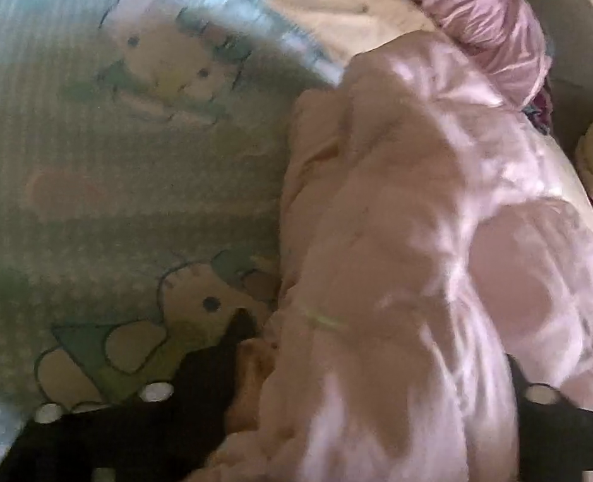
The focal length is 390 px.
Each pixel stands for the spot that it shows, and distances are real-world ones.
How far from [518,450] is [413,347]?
1.41 inches

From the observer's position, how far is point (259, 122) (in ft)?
0.718

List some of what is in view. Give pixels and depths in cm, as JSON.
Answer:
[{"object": "large pale pink quilted garment", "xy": [412, 213], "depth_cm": 10.9}, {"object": "Hello Kitty sheet", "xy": [33, 175], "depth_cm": 12.3}]

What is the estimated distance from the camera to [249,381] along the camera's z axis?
87 millimetres

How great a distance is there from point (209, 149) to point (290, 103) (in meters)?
0.083

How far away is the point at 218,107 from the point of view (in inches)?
8.03

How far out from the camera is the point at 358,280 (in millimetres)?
100

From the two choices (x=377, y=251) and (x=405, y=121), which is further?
(x=405, y=121)

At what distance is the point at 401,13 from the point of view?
70.2 cm

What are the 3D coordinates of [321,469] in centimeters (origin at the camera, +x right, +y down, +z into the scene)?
(0.3, 4.2, 6.3)

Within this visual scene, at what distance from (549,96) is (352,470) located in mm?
1438

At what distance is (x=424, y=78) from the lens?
17.0cm

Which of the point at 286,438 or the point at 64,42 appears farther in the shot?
the point at 64,42

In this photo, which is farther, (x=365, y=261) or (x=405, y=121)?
(x=405, y=121)

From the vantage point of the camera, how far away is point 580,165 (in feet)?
4.566

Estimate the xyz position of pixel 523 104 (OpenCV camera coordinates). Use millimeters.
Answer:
(674, -411, 973)

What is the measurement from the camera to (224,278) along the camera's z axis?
15.7cm

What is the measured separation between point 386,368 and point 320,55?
0.291 meters
